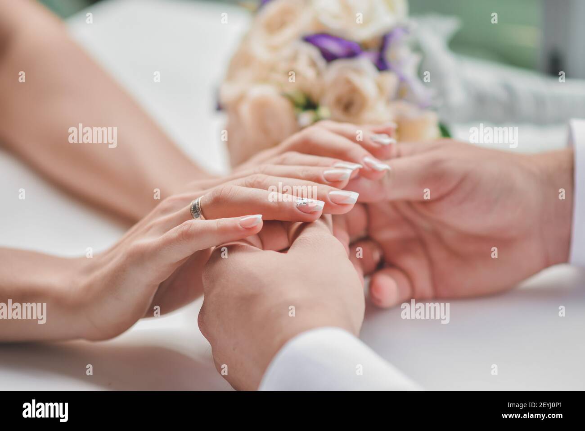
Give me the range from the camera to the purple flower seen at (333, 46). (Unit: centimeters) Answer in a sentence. From the viewpoint of this photo, the purple flower seen at (333, 46) is 61.1 cm away.
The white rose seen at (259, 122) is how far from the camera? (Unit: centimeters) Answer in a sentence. Relative to the camera, the white rose seen at (259, 122) sits at a depth of 62.0 cm.
